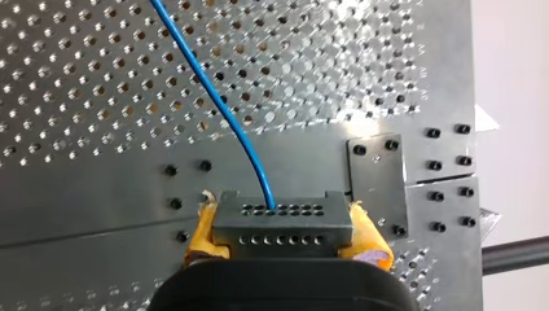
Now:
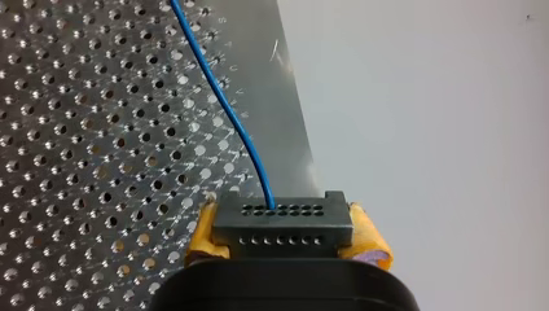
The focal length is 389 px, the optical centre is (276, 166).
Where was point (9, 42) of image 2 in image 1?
out of view
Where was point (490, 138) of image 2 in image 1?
out of view
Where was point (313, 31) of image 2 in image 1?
out of view
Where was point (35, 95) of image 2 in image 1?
out of view
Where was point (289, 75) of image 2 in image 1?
out of view
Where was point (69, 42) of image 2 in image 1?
out of view
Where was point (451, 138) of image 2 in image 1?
out of view
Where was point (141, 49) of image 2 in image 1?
out of view
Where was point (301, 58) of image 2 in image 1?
out of view
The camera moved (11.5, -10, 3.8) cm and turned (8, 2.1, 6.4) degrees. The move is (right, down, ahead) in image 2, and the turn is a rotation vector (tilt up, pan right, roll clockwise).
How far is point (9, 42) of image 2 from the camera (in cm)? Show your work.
In image 1: out of view, so can't triangulate
Depth ≈ 30.1 cm
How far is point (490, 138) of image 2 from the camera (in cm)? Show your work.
In image 1: out of view, so can't triangulate
Depth ≈ 38.4 cm
